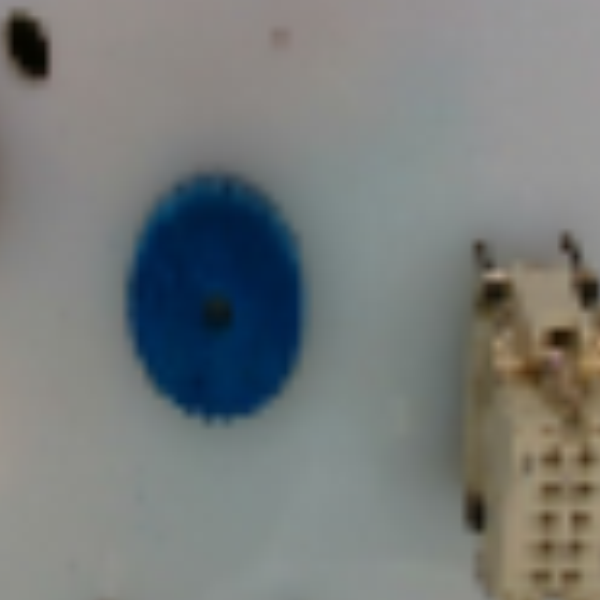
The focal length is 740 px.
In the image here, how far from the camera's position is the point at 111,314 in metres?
0.310

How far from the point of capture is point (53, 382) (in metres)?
0.317

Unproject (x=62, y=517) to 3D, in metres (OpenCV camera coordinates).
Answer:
(-0.114, 0.105, 0.333)

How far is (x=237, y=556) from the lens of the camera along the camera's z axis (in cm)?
32.8

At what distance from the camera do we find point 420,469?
0.318m

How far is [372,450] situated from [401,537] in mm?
50

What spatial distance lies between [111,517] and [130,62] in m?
0.204

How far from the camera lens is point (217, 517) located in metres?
0.322

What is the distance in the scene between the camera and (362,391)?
1.003ft

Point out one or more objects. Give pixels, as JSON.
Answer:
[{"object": "blue gear", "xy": [217, 295]}]

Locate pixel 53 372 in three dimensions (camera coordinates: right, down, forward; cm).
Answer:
(-11.0, 3.2, 31.6)

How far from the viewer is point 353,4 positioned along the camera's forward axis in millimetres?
267

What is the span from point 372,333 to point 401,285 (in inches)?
0.91

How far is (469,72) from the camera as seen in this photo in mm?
275

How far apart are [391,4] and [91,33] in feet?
0.384
